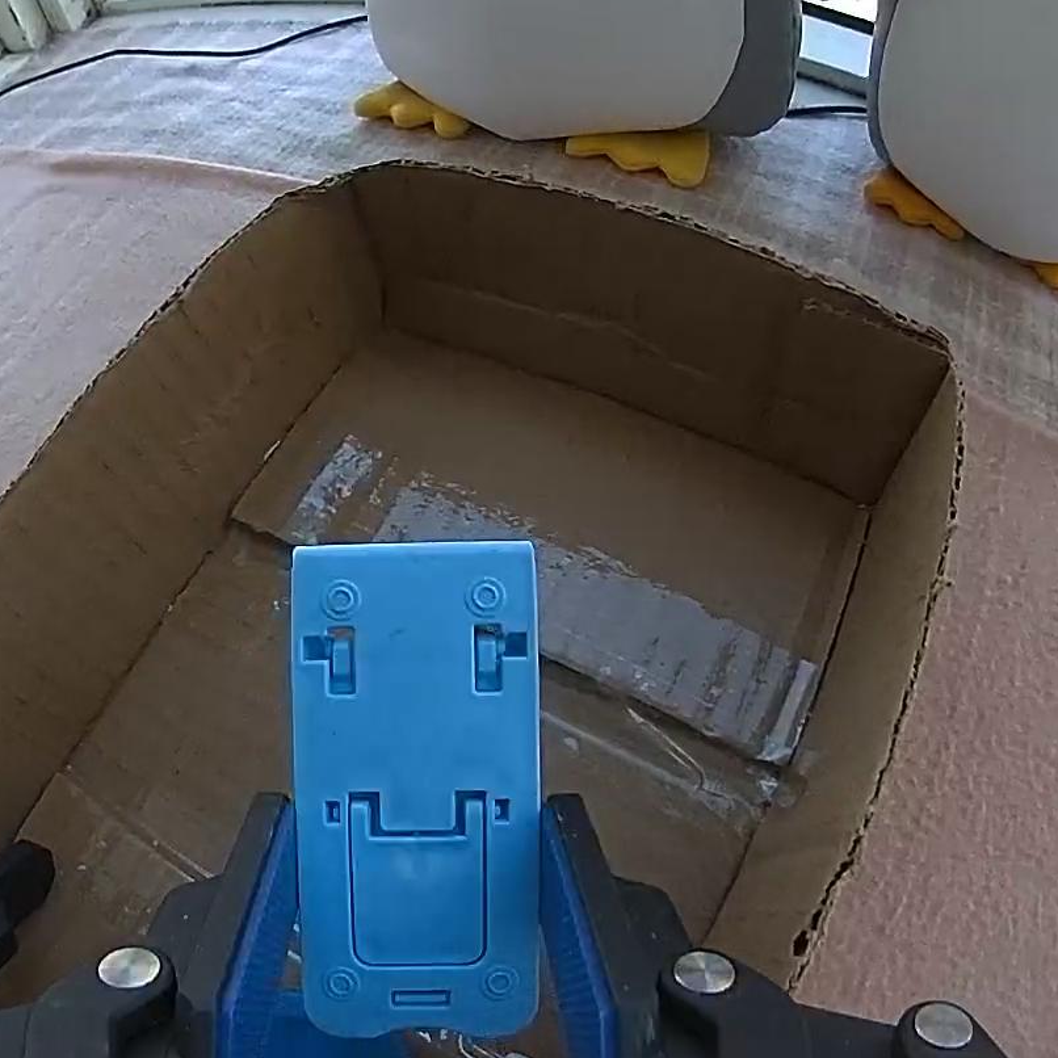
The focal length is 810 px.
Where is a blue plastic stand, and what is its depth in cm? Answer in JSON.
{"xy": [414, 639], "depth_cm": 11.7}
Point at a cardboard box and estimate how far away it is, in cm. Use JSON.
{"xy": [721, 445], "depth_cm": 20.3}
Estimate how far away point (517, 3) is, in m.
0.228
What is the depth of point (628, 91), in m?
0.245
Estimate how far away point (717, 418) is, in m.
0.198
